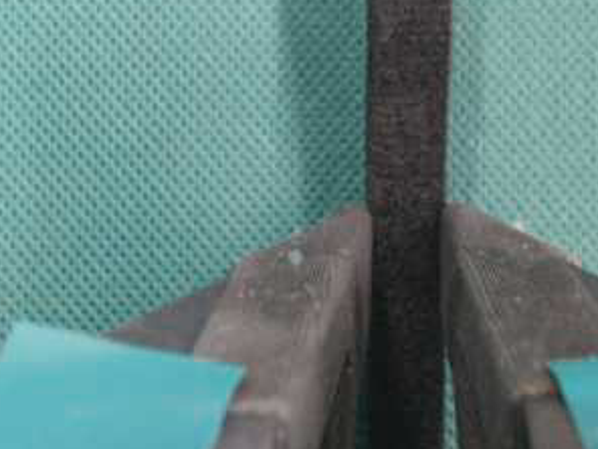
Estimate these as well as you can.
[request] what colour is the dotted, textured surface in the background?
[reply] teal green
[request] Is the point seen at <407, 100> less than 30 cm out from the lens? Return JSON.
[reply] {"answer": true}
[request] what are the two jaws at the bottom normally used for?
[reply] gripping and holding things
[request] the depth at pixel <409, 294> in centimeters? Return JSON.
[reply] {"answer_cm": 15.0}
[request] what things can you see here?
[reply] two gripper fingers with bits of blue tape, a dark strip between them, and a textured fabric-like surface behind.
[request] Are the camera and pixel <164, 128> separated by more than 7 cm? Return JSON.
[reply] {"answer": true}
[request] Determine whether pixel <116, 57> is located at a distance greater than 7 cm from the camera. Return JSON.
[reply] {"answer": true}
